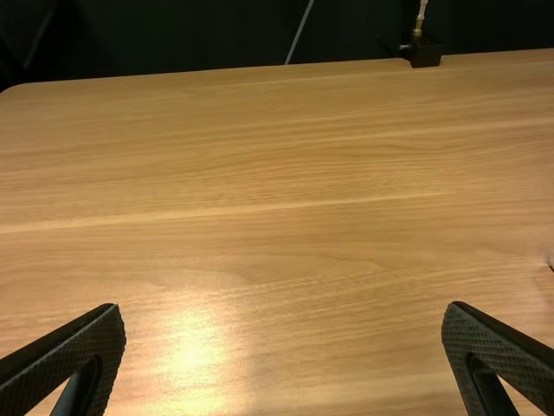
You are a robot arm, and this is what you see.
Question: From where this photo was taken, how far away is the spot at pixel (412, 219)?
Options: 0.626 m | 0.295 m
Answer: 0.295 m

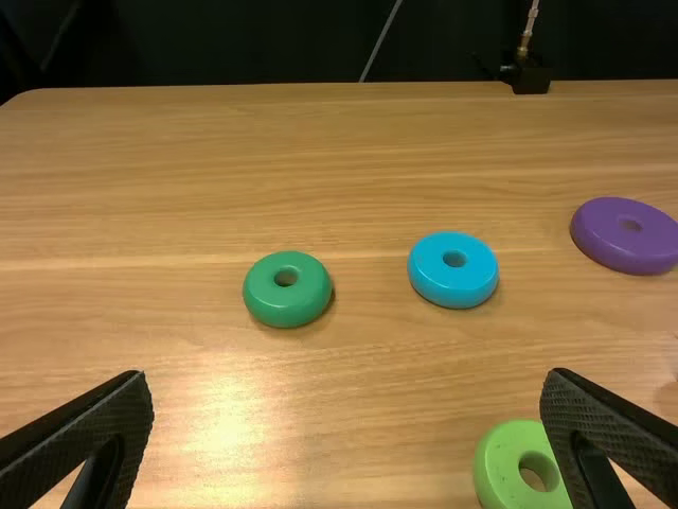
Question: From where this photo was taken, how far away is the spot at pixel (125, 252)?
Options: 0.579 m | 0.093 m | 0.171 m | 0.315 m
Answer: 0.315 m

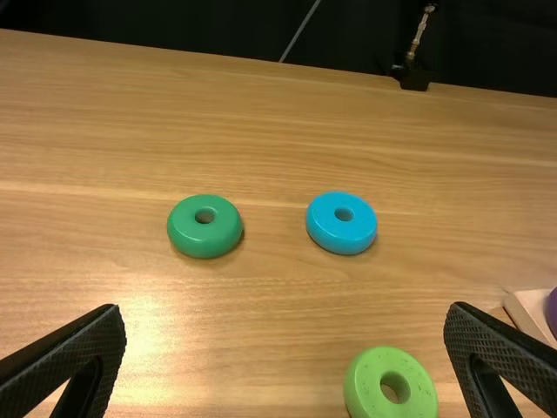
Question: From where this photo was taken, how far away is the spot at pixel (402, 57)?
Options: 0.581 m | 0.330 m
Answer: 0.581 m

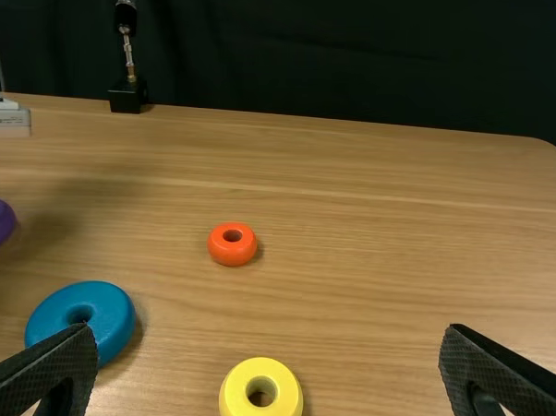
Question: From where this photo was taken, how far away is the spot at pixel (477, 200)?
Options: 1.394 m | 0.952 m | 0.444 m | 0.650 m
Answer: 0.444 m

